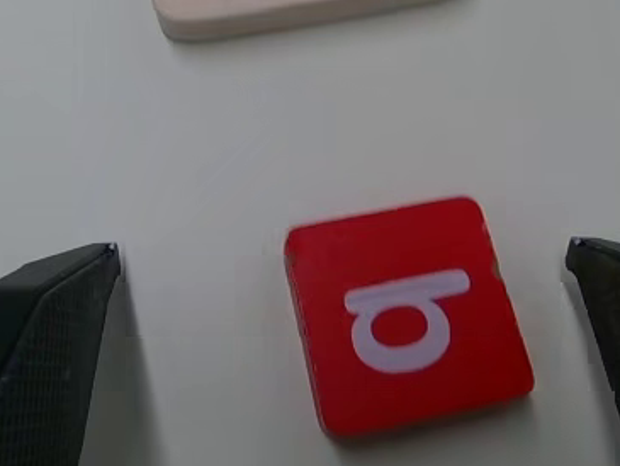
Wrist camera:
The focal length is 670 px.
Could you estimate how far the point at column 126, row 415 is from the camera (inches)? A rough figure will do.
4 in

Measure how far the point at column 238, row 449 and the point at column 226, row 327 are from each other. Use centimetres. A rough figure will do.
2 cm

